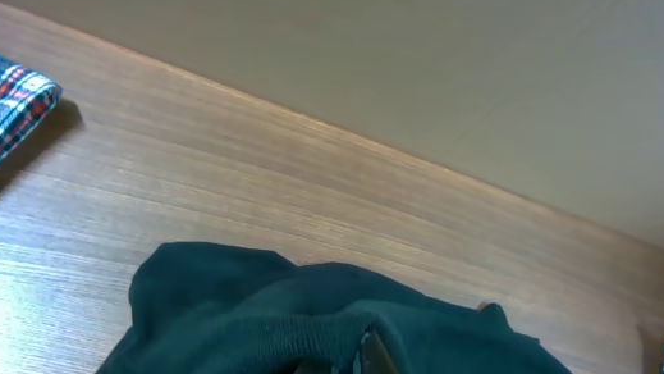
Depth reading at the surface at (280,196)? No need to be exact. approx. 48 cm
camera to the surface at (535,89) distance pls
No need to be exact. approx. 45 cm
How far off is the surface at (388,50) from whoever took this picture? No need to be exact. approx. 44 cm
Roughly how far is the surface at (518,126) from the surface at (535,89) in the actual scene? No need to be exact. approx. 6 cm
